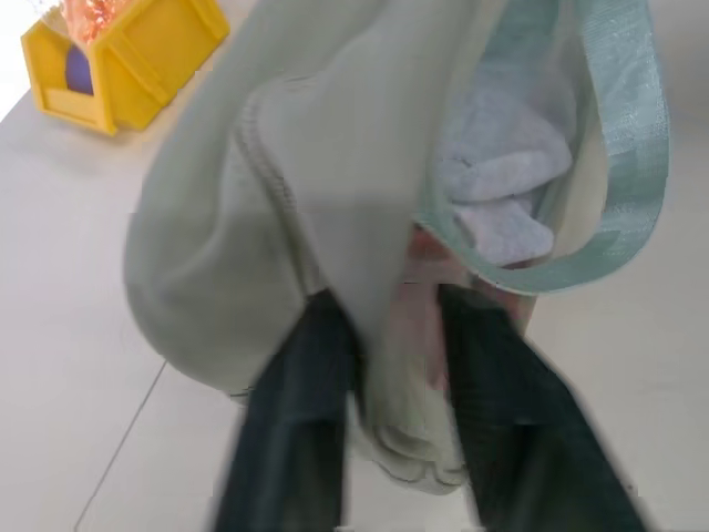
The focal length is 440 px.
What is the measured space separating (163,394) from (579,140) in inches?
10.17

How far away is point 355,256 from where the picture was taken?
0.080 meters

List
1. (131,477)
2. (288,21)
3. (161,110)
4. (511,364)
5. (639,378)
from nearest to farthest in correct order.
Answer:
(511,364), (288,21), (639,378), (131,477), (161,110)

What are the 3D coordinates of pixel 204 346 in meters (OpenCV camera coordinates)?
(-0.037, 0.019, 0.108)

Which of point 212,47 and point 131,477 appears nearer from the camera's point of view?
point 131,477

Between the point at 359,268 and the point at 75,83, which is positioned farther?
the point at 75,83

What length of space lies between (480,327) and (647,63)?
6.06 inches

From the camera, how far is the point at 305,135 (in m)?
0.084

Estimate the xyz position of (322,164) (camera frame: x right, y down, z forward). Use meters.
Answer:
(-0.006, -0.019, 0.081)

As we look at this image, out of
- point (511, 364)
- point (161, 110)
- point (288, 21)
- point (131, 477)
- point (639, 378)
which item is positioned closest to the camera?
point (511, 364)

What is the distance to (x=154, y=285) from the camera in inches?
3.82

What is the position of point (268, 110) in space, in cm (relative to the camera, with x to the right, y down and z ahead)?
(-1.8, -3.2, 8.9)

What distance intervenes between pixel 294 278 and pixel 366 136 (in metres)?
0.036

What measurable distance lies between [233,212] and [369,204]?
0.102 ft

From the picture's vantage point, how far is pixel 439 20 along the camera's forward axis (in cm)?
8.7

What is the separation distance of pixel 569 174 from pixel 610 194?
0.097ft

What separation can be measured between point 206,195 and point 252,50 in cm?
3.8

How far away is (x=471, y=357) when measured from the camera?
0.071 meters

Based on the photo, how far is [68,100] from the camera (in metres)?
0.379

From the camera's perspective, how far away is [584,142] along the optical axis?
21.3 centimetres

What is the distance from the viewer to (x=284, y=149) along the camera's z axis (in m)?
0.085

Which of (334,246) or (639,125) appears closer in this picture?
(334,246)

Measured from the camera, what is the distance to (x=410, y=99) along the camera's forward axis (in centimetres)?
8.1
